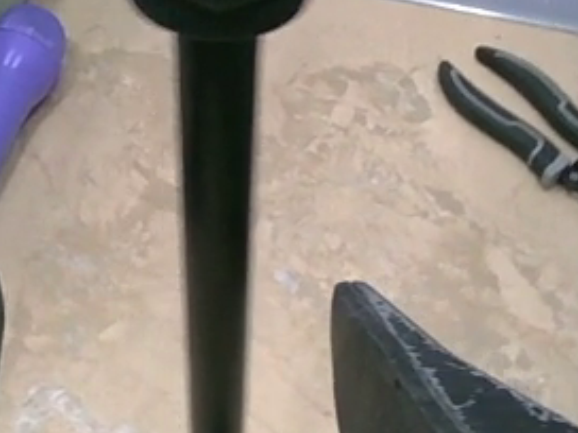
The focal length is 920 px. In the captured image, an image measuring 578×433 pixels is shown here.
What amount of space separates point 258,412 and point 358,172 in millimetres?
152

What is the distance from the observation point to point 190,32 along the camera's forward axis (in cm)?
9.9

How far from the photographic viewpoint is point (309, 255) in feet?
1.452

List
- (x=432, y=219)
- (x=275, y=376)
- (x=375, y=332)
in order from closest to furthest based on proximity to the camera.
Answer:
(x=375, y=332) → (x=275, y=376) → (x=432, y=219)

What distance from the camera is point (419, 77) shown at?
1.775 ft

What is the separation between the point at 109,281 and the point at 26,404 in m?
0.071

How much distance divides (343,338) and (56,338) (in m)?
0.289

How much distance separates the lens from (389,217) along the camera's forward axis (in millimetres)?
464

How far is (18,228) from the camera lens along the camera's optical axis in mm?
441

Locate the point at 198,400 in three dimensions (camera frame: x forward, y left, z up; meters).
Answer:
(0.155, 0.016, -0.031)

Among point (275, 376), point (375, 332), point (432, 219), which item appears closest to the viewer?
point (375, 332)

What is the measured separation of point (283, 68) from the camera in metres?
0.541

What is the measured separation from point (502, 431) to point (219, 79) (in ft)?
0.161

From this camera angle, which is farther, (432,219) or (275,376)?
(432,219)

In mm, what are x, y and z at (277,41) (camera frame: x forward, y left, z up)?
(558, 8, 108)

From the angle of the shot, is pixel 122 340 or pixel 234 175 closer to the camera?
pixel 234 175

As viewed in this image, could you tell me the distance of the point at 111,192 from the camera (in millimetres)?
462

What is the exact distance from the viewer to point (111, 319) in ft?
1.344

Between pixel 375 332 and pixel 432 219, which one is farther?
pixel 432 219

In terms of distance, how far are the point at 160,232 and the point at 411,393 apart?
0.357 metres

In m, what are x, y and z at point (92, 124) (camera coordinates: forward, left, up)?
(0.497, 0.109, 0.051)

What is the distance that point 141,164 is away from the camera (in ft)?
1.569

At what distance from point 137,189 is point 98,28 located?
145mm
